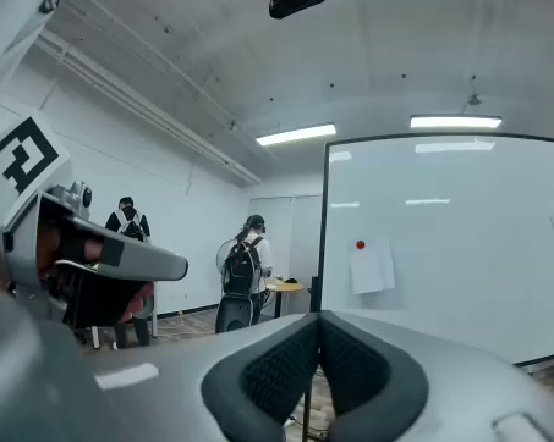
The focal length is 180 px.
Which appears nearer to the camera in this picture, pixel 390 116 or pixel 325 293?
pixel 325 293

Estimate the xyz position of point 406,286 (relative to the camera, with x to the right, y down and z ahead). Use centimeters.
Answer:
(40.5, 21.6, 47.8)

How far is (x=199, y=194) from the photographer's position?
10.811ft

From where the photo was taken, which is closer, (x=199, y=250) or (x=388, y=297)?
(x=388, y=297)

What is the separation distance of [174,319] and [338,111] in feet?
14.073

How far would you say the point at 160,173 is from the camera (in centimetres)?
271.6

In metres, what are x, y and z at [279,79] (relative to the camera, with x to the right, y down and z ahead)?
(-0.054, -2.128, 2.427)

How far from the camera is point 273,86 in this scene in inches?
100.64

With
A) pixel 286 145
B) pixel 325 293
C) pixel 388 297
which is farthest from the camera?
pixel 286 145

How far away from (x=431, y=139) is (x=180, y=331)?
3168 millimetres

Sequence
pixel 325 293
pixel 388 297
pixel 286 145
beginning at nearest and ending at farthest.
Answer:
pixel 388 297, pixel 325 293, pixel 286 145

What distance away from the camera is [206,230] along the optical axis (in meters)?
3.395

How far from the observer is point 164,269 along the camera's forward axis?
14.4 cm

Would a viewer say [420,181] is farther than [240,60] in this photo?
No

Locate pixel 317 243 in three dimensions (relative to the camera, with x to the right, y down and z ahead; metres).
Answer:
(0.687, 0.395, 3.123)

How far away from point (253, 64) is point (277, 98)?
695 mm

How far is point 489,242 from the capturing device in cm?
34.5

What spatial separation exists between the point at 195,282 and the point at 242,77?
11.252 ft

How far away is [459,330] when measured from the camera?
13.83 inches

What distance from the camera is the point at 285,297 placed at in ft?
10.390

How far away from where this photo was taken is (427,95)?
187.3 cm

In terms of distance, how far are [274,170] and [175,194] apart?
1.958 metres

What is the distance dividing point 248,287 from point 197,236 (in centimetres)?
212.0
